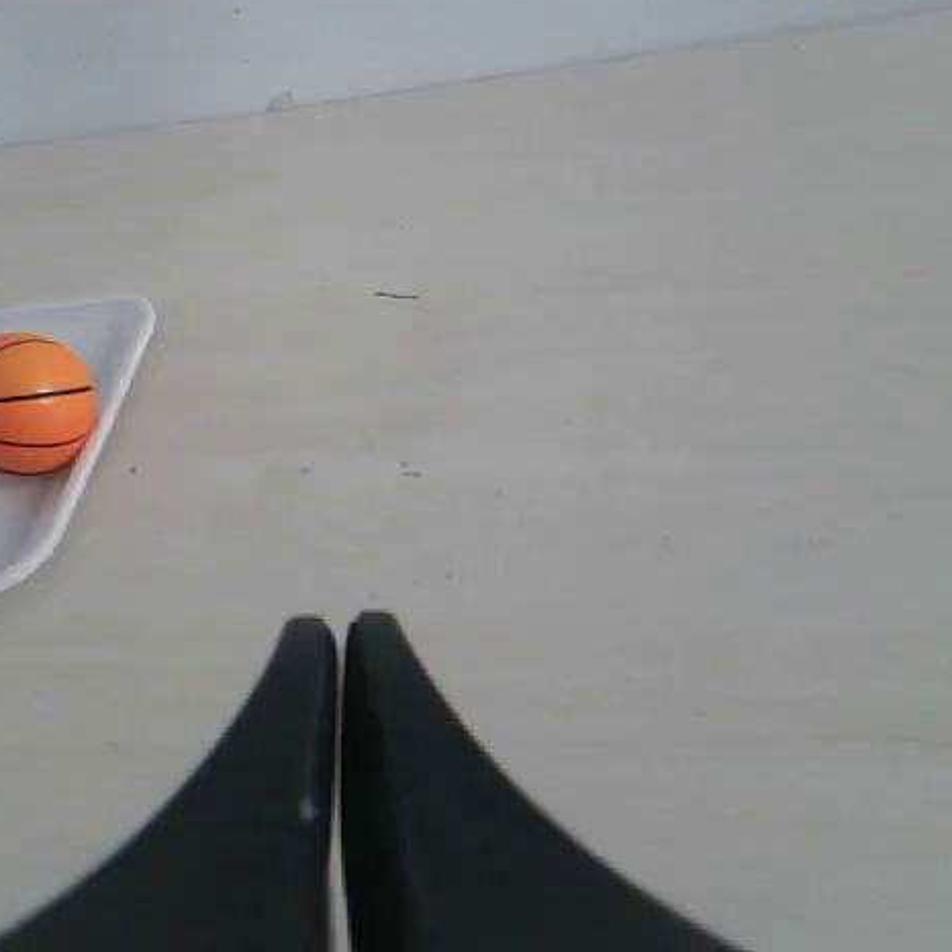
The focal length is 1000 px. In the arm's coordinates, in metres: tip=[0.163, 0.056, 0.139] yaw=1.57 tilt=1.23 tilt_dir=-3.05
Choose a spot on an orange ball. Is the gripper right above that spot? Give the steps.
Orange ball: at (17, 401)
Going straight down, the gripper lands: below the picture
Error right in the picture ≈ -0.162 m
Error up in the picture ≈ 0.241 m
Picture right, in the arm's axes = (cos(yaw), sin(yaw)) = (cos(1.57), sin(1.57)) = (0.001, 1.000)
Picture up, in the arm's axes = (-sin(yaw), cos(yaw)) = (-1.000, 0.001)
Move = error right × picture right + error up × picture up = -0.162 × (0.001, 1.000) + 0.241 × (-1.000, 0.001) = (-0.241, -0.162) m
Target = tip + move = (0.163, 0.056) + (-0.241, -0.162) = (-0.078, -0.106) m
Length of the move = √((-0.241)² + (-0.162)²) = 0.290 m
Lined up (within 0.02 m)? 0.290 ≥ 0.02, so no
